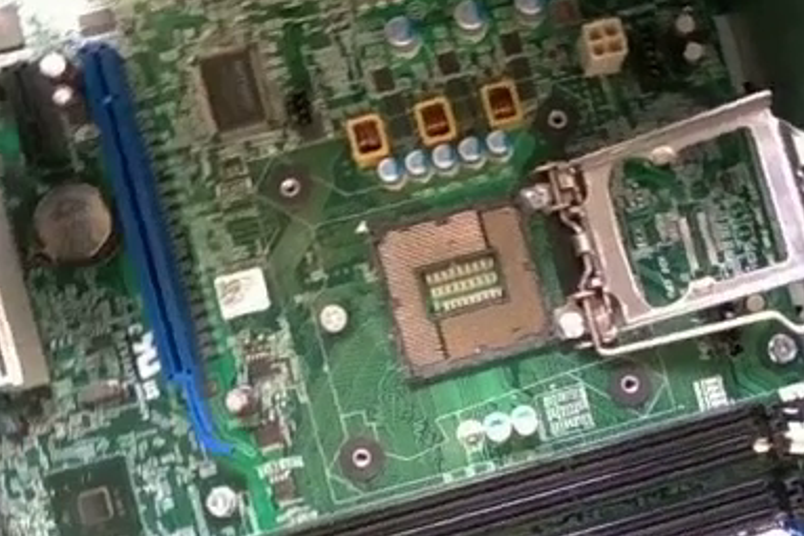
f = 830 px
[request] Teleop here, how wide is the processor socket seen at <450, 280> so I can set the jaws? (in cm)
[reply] Best guess: 3.9 cm.
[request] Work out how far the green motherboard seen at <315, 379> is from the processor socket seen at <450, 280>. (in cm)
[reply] roughly 4.5 cm
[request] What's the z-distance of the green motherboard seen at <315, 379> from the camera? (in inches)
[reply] The green motherboard seen at <315, 379> sits about 8.8 in away.
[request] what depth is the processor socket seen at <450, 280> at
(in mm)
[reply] About 223 mm.
